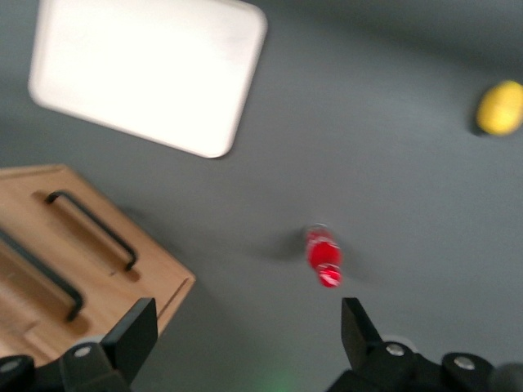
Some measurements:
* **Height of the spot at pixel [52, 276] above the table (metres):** 0.266
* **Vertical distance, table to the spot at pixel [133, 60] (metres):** 0.000
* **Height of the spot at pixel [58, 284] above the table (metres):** 0.266
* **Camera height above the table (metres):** 0.594
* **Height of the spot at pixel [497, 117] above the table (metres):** 0.035
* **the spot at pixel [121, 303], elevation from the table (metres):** 0.200
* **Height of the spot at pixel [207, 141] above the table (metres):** 0.000
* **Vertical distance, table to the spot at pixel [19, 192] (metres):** 0.157
